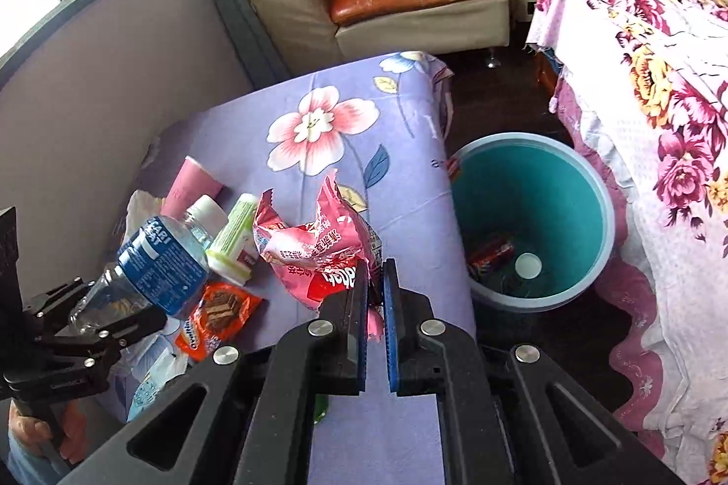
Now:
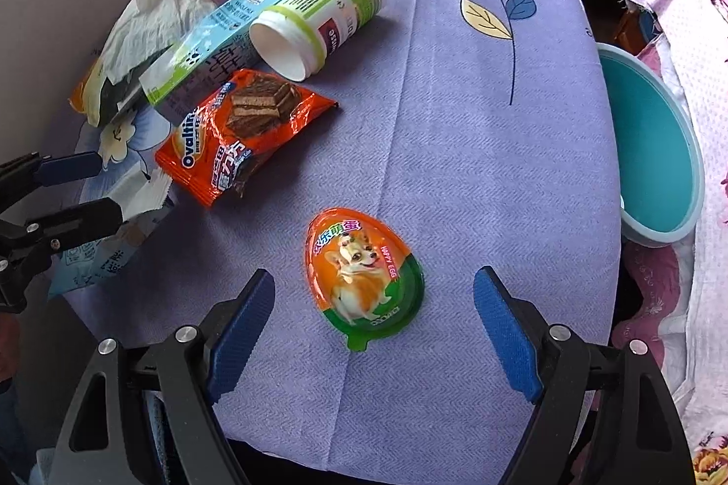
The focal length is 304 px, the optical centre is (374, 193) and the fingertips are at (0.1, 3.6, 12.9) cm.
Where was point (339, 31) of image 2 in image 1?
[251, 254]
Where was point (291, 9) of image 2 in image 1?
[218, 251]
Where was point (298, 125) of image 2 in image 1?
[244, 318]
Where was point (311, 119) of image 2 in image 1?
[251, 312]
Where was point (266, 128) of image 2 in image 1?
[228, 324]
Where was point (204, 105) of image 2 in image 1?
[192, 315]
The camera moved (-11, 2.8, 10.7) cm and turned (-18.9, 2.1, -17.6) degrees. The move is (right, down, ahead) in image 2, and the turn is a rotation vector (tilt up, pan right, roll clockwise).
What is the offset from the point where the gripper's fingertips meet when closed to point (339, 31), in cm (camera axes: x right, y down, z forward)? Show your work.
Same point in image 1: (251, 254)
Lens distortion: too large to triangulate
Estimated depth ≈ 17.1 cm
Right of the camera ≈ -2.2 cm
Down from the camera ≈ -10.2 cm
From the fingertips = (right, down, depth) - fingertips = (-2.2, -10.2, 17.1) - (0.1, 3.6, 12.9) = (-2.3, -13.8, 4.2) cm
Between the fingers? no
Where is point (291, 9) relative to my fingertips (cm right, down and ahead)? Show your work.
Same point in image 1: (218, 251)
Lens distortion: too large to triangulate
Estimated depth ≈ 14.9 cm
Right of the camera ≈ -4.9 cm
Down from the camera ≈ -10.7 cm
From the fingertips = (right, down, depth) - fingertips = (-4.9, -10.7, 14.9) - (0.1, 3.6, 12.9) = (-5.0, -14.3, 2.0) cm
Between the fingers? no
